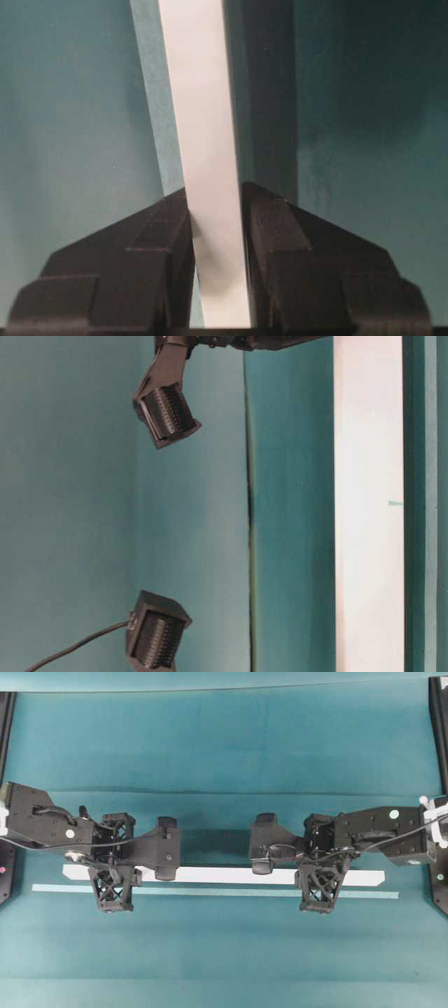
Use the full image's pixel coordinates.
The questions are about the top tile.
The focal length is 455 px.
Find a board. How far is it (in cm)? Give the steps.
Location: (198, 105)
Edge pixels: (182, 165), (236, 160)
Size in pixels = √((236 − 182)² + (165 − 160)²) = 54 px
Real size ≈ 1.4 cm
Distance = focal length × real size / size in pixels = 455 × 1.4 / 54 = 11.8 cm
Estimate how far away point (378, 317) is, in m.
0.07
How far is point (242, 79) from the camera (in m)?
0.15
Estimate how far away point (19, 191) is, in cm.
17.9
